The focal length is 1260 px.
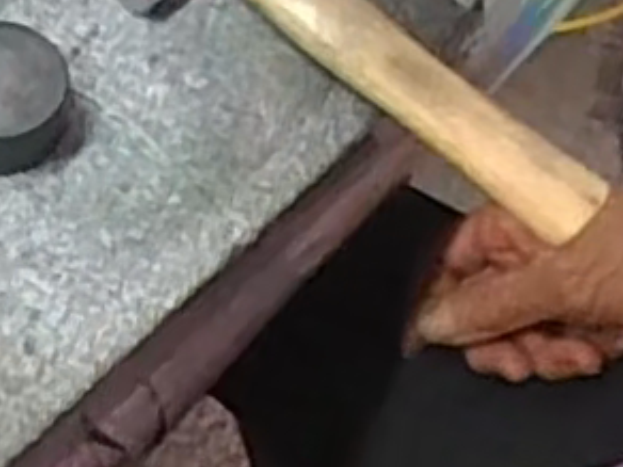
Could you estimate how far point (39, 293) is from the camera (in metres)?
0.33

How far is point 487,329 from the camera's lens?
1.546ft

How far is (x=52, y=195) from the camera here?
1.137ft

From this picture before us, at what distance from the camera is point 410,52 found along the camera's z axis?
1.234 ft

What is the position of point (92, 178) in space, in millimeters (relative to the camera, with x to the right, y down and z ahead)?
(-61, -16, 352)

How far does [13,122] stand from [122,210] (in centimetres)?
3.9

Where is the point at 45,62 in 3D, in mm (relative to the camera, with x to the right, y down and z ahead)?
(-72, -47, 342)

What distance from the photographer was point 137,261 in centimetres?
34.3

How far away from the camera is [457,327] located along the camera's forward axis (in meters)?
0.48

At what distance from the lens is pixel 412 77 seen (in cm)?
37.4

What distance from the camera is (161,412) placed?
0.40 meters

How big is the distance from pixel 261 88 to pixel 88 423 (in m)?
0.11

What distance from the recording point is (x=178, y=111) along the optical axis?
1.210 ft

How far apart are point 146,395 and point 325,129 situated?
99mm

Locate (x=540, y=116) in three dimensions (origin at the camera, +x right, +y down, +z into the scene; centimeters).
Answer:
(19.6, -10.1, 116.5)
